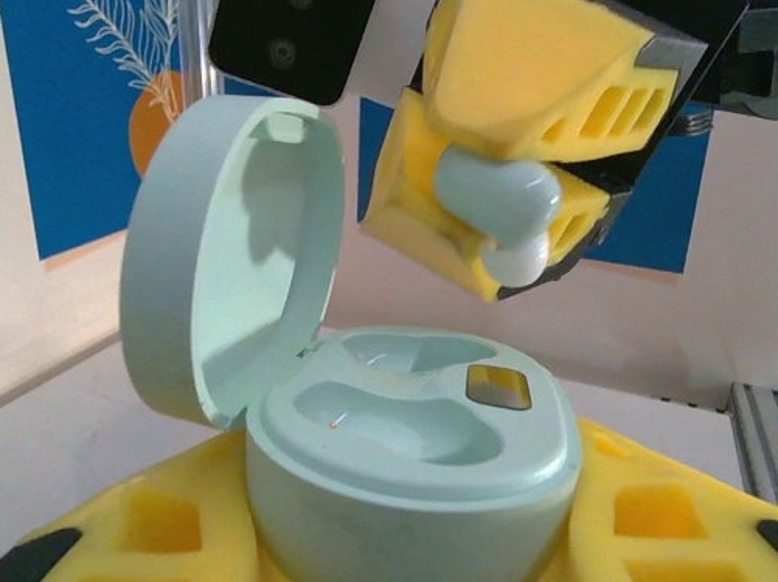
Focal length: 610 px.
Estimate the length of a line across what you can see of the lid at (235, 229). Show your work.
True size ≈ 5.0 cm
Edge pixels: (194, 419), (264, 98)
Apparent size = √((264 − 194)² + (419 − 98)²) = 329 px
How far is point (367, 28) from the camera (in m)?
0.186
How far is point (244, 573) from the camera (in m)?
0.065
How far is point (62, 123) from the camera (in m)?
0.668
